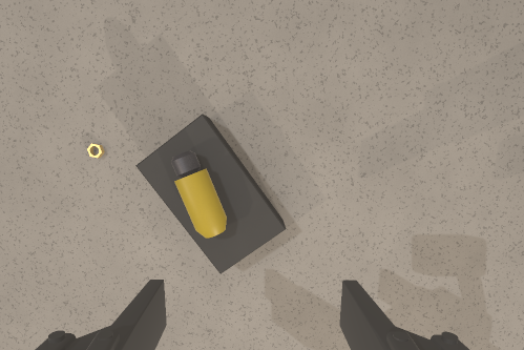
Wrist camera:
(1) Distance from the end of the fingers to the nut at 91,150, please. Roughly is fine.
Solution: 18 centimetres
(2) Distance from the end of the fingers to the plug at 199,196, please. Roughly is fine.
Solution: 8 centimetres
